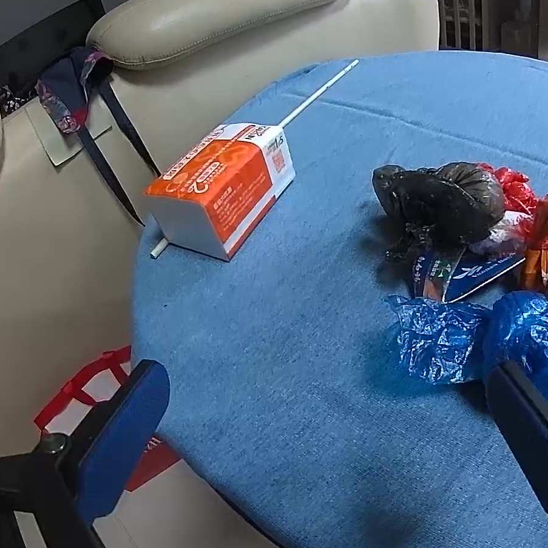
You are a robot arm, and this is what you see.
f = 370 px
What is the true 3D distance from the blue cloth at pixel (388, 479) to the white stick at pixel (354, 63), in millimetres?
701 millimetres
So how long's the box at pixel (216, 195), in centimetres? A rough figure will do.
16 centimetres
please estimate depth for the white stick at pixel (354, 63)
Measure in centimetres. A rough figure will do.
67 centimetres
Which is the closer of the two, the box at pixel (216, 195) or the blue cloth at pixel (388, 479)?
the blue cloth
